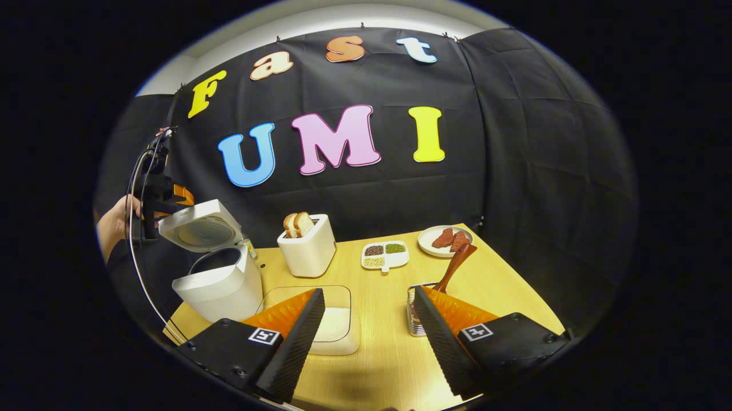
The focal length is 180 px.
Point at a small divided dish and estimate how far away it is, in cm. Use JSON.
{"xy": [385, 255], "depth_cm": 60.1}
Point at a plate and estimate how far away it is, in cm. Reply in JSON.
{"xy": [428, 238], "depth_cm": 66.3}
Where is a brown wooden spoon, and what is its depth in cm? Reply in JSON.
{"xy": [454, 265], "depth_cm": 29.1}
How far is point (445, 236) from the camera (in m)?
0.641
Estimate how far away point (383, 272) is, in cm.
51.0
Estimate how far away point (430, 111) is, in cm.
70.9
